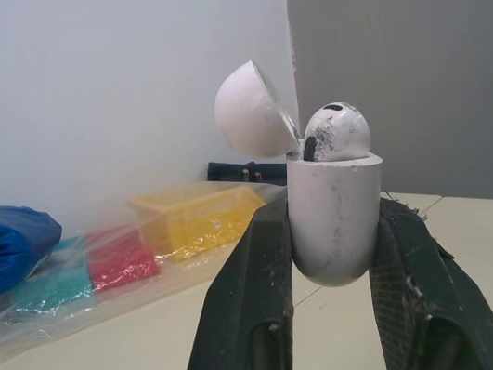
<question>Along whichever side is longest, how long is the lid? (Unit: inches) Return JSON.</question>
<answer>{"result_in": 0.8}</answer>
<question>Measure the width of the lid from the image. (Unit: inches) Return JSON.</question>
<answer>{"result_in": 0.5}</answer>
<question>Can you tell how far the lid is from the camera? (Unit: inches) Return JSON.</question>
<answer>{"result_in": 3.0}</answer>
